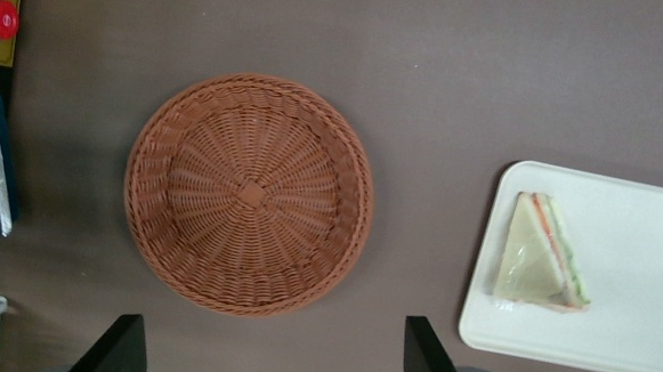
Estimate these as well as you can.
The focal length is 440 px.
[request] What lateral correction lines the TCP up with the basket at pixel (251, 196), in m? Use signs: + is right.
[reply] -0.061
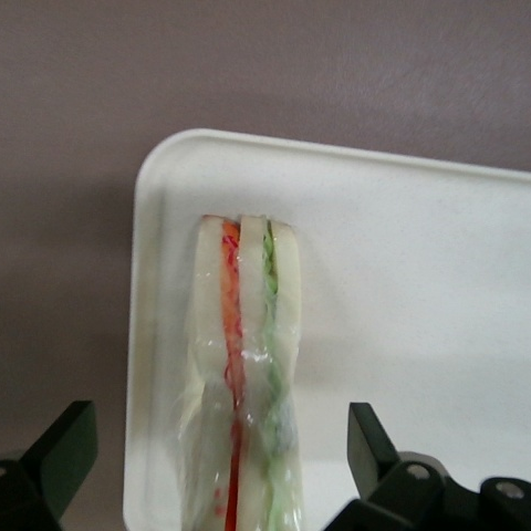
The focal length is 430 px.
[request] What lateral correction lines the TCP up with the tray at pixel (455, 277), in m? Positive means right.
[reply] 0.115
